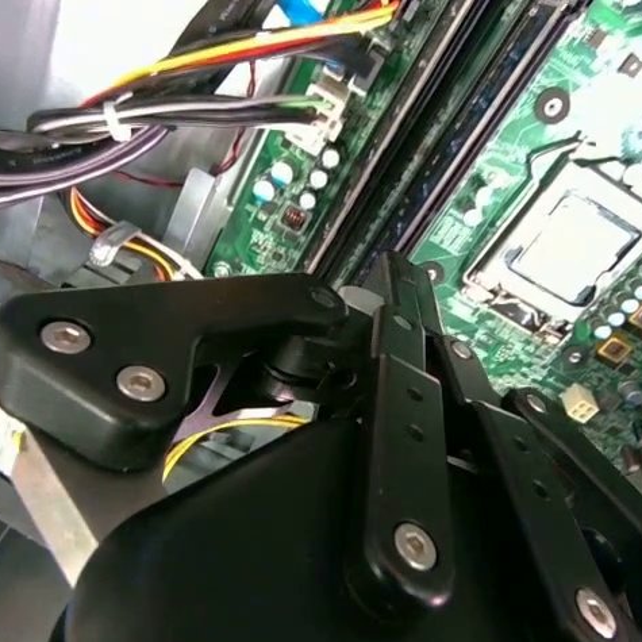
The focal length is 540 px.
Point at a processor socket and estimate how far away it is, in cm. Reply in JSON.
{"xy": [579, 230], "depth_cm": 19.7}
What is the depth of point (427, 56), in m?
0.167
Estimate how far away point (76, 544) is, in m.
0.067
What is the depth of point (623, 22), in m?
0.165
